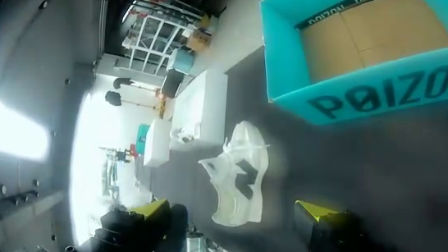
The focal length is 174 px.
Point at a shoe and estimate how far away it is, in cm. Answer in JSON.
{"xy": [238, 172], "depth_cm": 41.8}
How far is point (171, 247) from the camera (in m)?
0.311
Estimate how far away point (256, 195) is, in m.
0.434
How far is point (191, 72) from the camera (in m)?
3.474
